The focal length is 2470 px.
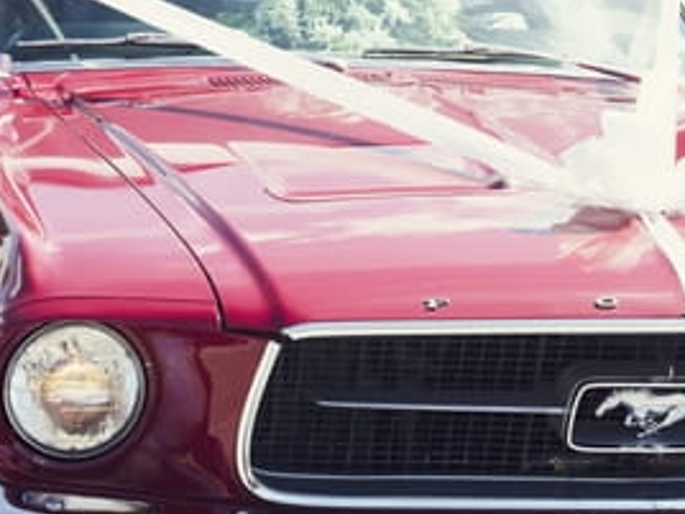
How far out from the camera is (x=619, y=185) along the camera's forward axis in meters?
4.06

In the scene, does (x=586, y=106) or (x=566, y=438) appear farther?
(x=586, y=106)

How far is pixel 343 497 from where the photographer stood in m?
3.67

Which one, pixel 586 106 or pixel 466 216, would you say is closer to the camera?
pixel 466 216

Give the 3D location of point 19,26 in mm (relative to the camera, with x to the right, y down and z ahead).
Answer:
(-660, -470, 5090)

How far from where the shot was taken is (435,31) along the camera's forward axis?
17.4ft

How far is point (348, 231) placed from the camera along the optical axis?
152 inches

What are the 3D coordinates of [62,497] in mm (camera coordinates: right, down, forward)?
(-412, 354, 3649)

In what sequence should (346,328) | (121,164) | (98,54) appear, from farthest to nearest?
(98,54) > (121,164) > (346,328)

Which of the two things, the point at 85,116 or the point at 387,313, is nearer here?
the point at 387,313

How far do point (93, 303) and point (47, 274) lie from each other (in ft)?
0.32

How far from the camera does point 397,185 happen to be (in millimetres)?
4152

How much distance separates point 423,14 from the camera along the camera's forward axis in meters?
5.31

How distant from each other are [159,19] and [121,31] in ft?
0.29

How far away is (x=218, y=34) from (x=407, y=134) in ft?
2.26

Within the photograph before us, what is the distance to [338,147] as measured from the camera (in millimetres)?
4432

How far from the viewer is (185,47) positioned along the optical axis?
5.11m

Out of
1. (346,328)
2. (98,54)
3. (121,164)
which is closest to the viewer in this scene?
(346,328)

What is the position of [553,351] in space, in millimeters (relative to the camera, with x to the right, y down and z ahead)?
(321, 144, 3744)

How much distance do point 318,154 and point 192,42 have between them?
0.79 meters

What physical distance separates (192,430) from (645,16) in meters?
2.20

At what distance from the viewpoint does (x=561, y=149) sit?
14.7 ft

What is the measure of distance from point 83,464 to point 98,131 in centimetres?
103
